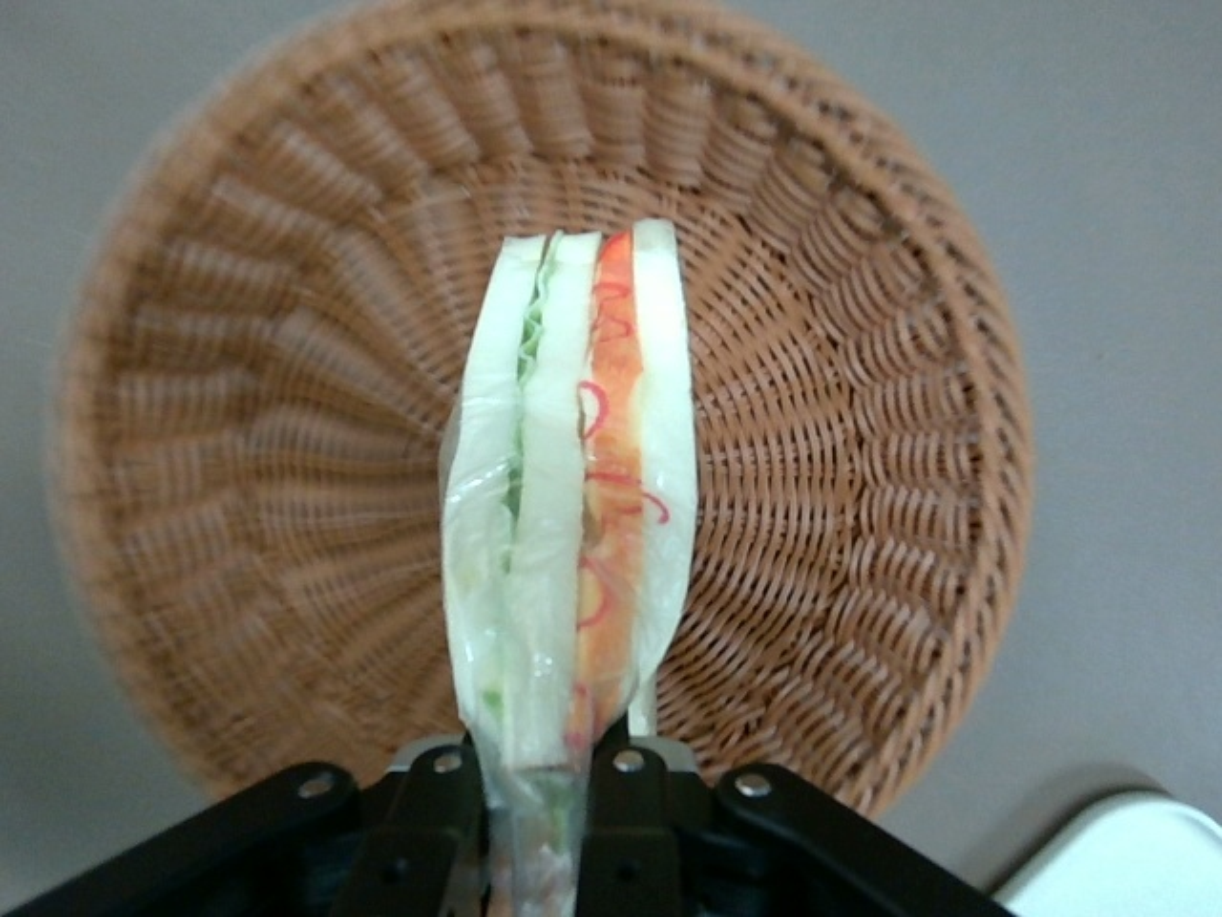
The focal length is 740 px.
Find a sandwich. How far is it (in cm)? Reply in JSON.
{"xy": [573, 537], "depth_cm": 13.5}
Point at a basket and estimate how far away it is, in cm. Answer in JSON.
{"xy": [842, 476], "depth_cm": 25.9}
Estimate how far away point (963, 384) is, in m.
0.21
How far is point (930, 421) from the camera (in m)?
0.23
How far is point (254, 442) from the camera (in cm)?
26.5
